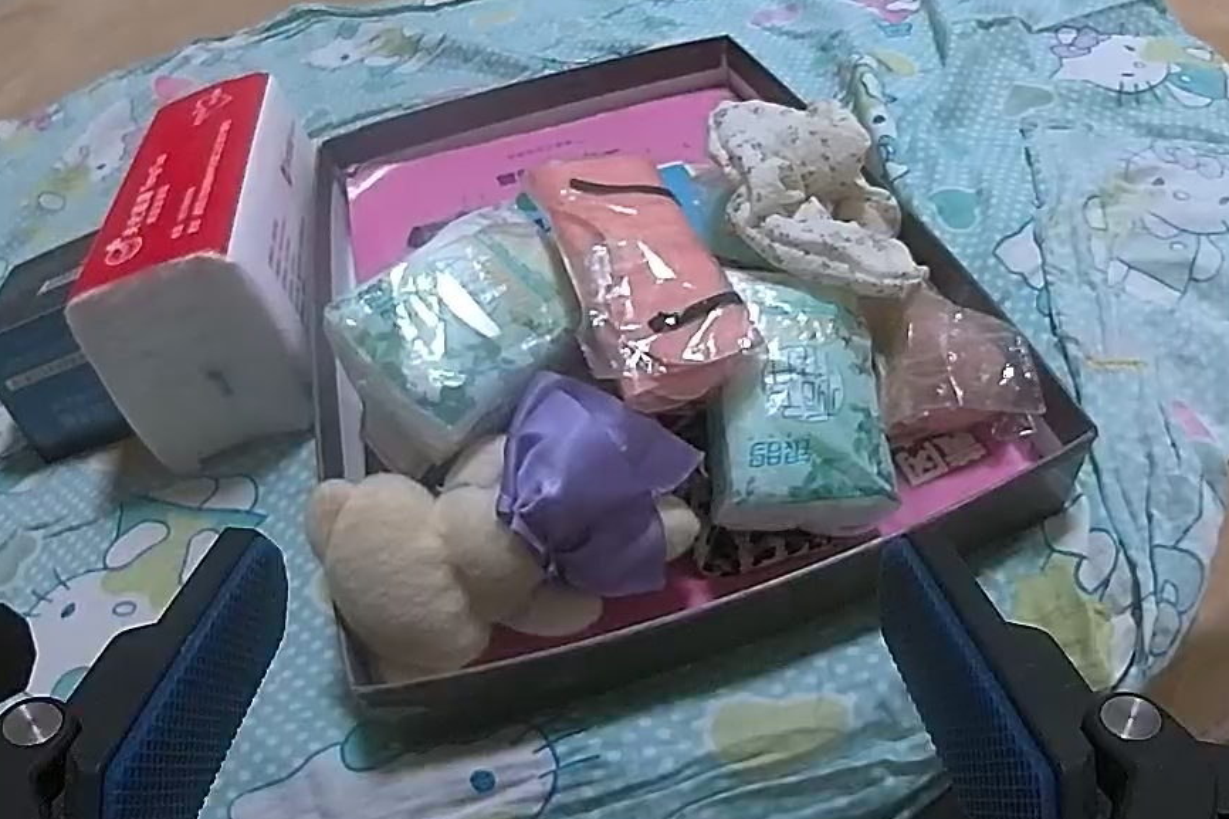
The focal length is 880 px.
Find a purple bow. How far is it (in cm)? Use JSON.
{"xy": [593, 481], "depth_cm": 21.4}
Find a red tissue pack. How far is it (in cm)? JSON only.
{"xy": [210, 254], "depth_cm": 27.8}
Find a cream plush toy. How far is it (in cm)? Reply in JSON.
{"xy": [409, 581], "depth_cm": 21.3}
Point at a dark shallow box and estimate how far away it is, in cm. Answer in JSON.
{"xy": [1062, 432], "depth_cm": 24.4}
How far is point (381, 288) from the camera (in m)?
0.246
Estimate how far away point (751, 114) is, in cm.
29.3
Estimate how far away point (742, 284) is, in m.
0.250
